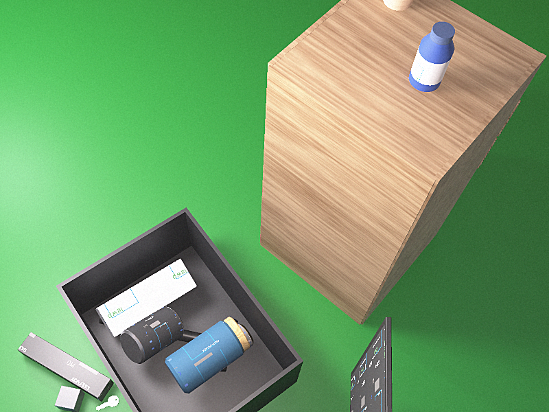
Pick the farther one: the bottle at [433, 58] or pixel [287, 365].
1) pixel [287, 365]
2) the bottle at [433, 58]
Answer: 1
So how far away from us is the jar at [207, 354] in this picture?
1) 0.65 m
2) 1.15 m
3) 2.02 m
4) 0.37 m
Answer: 2
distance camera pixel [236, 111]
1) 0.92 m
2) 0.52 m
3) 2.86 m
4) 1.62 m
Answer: 4
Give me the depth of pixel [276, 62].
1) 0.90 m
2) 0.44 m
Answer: 1
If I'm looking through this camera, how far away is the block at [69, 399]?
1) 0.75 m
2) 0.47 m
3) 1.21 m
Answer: 3
